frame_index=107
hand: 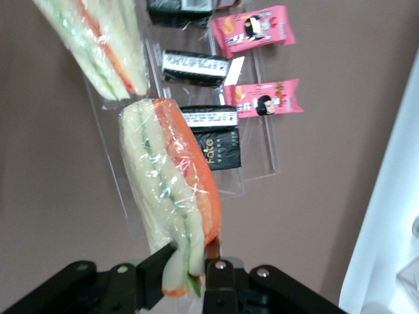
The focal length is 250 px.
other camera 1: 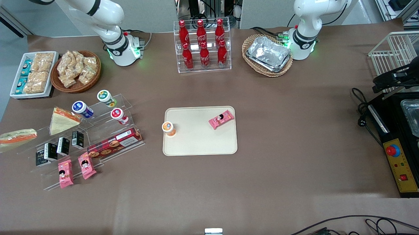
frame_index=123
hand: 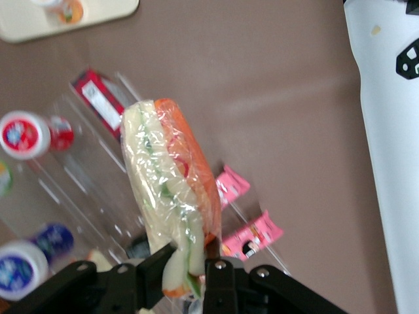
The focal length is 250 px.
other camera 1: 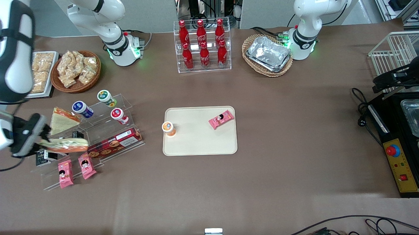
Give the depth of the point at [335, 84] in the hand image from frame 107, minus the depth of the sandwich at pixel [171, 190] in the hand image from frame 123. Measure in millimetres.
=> 320 millimetres
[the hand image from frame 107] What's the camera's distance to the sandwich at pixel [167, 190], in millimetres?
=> approximately 144 millimetres
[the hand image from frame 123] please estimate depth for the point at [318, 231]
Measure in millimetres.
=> approximately 528 millimetres
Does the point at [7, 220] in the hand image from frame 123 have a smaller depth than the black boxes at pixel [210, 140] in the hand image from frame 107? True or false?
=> false
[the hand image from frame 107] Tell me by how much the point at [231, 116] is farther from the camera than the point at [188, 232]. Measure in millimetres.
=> approximately 162 millimetres
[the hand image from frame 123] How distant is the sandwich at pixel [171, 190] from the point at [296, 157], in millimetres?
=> approximately 418 millimetres
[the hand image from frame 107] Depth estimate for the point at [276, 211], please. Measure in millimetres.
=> approximately 485 millimetres
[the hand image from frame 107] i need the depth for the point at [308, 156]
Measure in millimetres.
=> approximately 477 millimetres
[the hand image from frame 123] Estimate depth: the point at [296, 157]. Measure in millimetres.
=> approximately 511 millimetres
